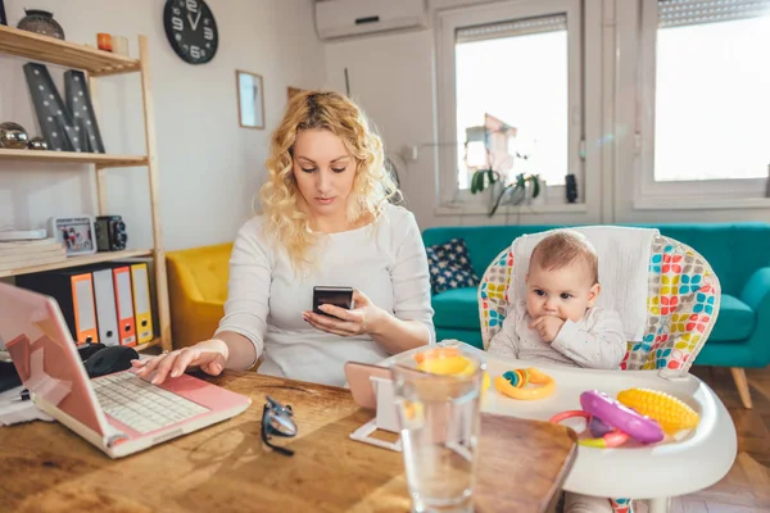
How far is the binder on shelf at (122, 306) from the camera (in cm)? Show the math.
Edges: (121, 265), (130, 346)
Physical size: about 32.6 cm
Apparent size = sqrt((130 - 121)^2 + (346 - 265)^2) = 81 px
Focal length: about 570 px
Distance from the camera = focal length * physical size / apparent size = 570 * 32.6 / 81 = 229.4 cm
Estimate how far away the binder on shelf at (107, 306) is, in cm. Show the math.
Edges: (102, 268), (110, 345)
Physical size: about 29.9 cm
Apparent size = sqrt((110 - 102)^2 + (345 - 268)^2) = 77 px
Distance from the camera = focal length * physical size / apparent size = 570 * 29.9 / 77 = 221.3 cm
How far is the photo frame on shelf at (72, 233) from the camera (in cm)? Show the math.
Edges: (51, 233), (94, 233)
Physical size: about 16.9 cm
Apparent size = 94 - 51 = 43 px
Distance from the camera = focal length * physical size / apparent size = 570 * 16.9 / 43 = 224.0 cm
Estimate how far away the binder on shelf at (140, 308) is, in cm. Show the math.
Edges: (139, 262), (145, 343)
Physical size: about 33.5 cm
Apparent size = sqrt((145 - 139)^2 + (343 - 262)^2) = 81 px
Distance from the camera = focal length * physical size / apparent size = 570 * 33.5 / 81 = 235.7 cm
